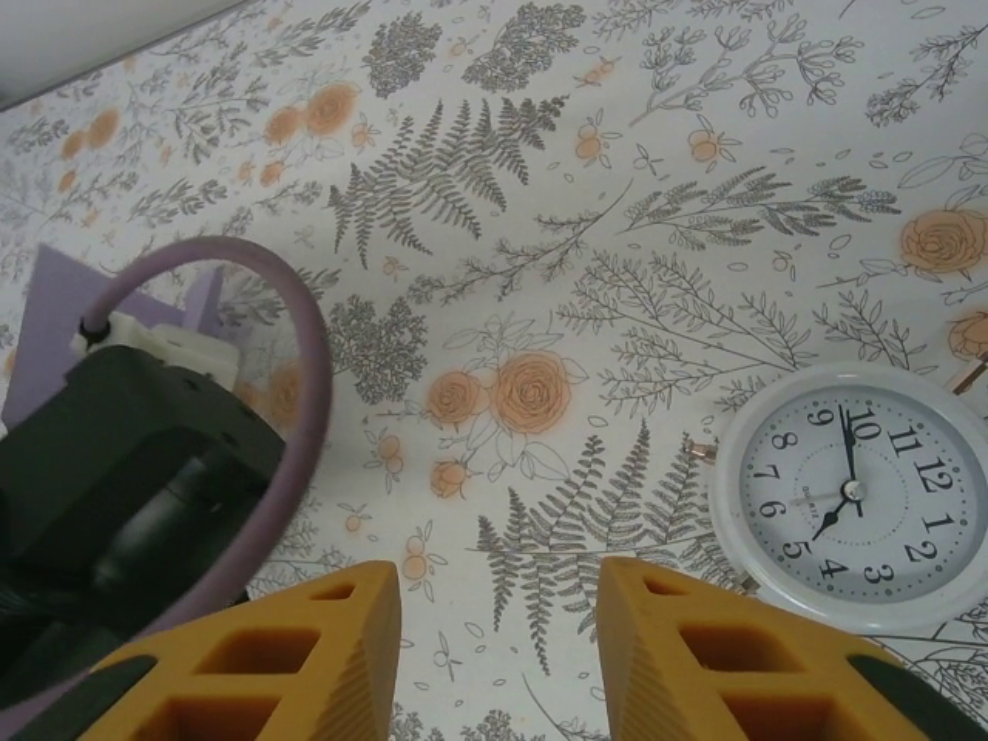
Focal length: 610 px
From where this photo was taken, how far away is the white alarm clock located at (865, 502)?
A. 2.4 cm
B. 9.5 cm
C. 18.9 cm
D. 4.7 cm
C
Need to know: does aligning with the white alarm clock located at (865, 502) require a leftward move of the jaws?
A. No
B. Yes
A
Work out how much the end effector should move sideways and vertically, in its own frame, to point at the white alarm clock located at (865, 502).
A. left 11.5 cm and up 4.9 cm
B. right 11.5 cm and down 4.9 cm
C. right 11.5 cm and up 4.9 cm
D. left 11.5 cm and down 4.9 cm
B
